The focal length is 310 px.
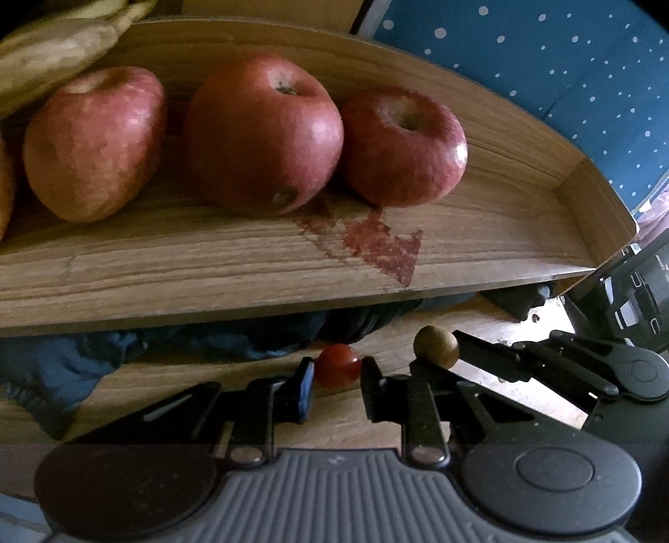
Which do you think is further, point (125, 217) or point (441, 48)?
point (441, 48)

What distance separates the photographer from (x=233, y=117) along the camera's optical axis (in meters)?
0.089

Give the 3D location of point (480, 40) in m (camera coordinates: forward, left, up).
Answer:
(0.132, -0.091, 0.156)

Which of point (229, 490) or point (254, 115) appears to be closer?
point (229, 490)

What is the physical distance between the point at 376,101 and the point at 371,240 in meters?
0.068

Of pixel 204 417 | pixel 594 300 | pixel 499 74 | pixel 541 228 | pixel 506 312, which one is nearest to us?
pixel 204 417

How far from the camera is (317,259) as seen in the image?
0.131 m

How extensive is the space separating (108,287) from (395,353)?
17.0 centimetres

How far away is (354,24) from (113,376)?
23.4cm

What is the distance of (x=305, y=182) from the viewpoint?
10.9 cm

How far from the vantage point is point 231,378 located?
0.157 meters

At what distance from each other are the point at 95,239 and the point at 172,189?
4.2 cm

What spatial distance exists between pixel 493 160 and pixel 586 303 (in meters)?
1.877

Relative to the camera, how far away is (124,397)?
5.10 inches

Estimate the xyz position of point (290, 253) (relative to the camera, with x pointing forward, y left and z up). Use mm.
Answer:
(128, 20, 15)

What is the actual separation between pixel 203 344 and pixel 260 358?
1.40 inches

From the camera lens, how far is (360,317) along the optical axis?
17.2cm

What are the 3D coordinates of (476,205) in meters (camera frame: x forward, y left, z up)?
(0.199, -0.099, 0.059)

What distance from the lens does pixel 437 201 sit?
18.2cm

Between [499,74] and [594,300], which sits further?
[594,300]

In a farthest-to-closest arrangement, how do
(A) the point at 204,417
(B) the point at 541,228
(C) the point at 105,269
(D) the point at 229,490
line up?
(B) the point at 541,228 → (C) the point at 105,269 → (A) the point at 204,417 → (D) the point at 229,490

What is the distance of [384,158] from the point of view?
123mm

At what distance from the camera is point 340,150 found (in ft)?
0.385
